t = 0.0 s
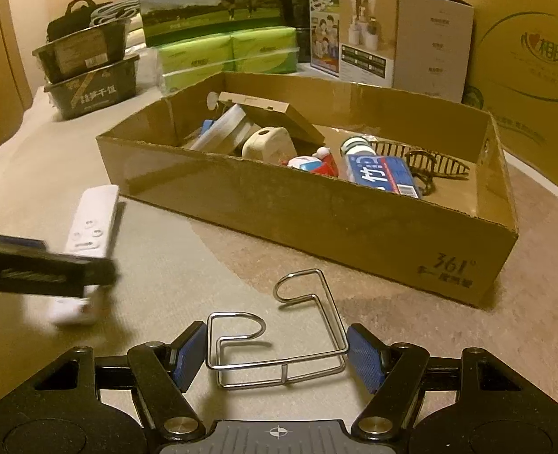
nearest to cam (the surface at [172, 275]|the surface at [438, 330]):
The surface at [438, 330]
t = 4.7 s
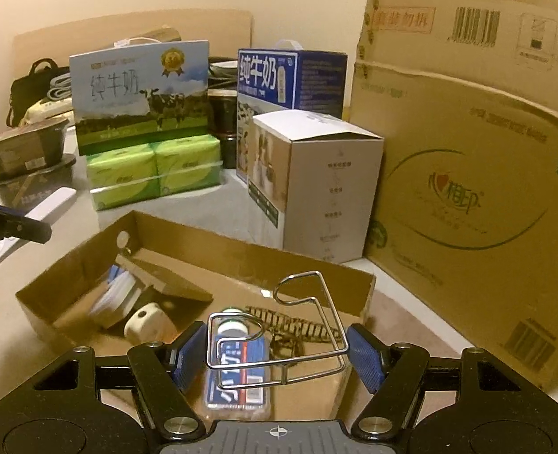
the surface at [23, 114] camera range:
45.0 in
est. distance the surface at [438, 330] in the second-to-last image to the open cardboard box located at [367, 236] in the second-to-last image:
2.9 in
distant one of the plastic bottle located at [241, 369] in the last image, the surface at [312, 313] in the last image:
The surface at [312, 313] in the last image
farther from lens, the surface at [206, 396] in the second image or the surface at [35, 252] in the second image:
The surface at [35, 252] in the second image
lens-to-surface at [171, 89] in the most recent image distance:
22.9 in
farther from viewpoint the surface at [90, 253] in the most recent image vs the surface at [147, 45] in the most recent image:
The surface at [147, 45] in the most recent image
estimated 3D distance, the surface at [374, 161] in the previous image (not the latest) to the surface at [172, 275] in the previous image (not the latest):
7.1 in
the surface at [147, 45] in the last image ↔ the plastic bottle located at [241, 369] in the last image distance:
22.3 in
